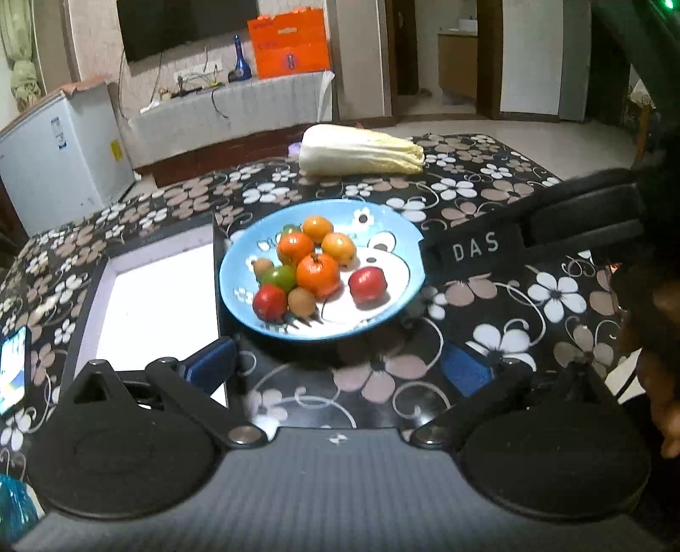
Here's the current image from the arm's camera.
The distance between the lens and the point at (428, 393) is 0.22 m.
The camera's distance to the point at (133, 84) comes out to 1.59 m.
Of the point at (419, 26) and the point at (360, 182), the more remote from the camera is the point at (419, 26).
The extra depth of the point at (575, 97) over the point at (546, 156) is 0.51 m.
